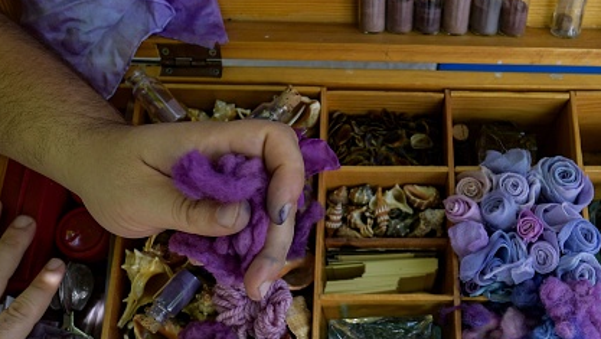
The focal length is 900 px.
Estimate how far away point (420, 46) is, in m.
0.570
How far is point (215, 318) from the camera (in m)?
0.545
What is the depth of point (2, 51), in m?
0.519
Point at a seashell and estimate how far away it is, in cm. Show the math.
Location: (143, 280)
Edge pixels: (123, 326), (152, 253)
Size in pixels = √((152 - 123)² + (326 - 253)²) = 79 px
Physical size ≈ 4.7 cm
Depth = focal length × physical size / size in pixels = 900 × 4.7 / 79 = 53.5 cm
